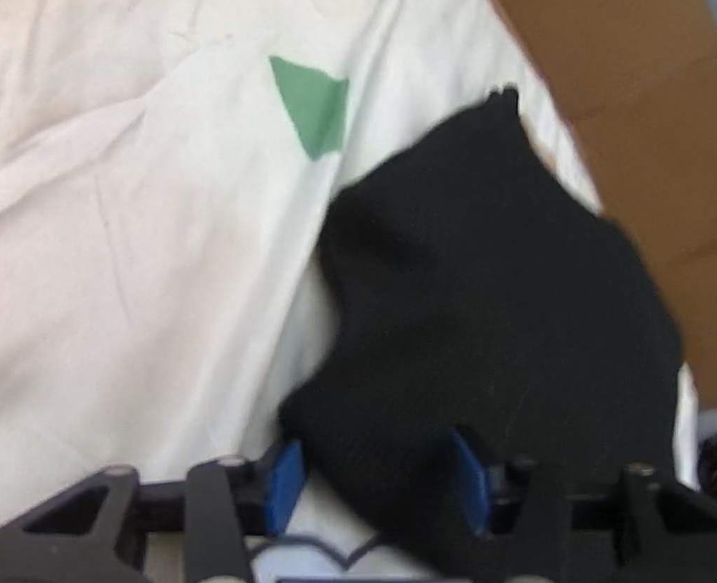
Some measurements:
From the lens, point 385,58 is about 0.207m away.
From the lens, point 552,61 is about 0.515m away.
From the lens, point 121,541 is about 0.072m away.
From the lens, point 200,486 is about 0.087m away.
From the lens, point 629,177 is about 0.533m away.
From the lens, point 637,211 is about 0.542m away.
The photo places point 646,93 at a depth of 0.496m.
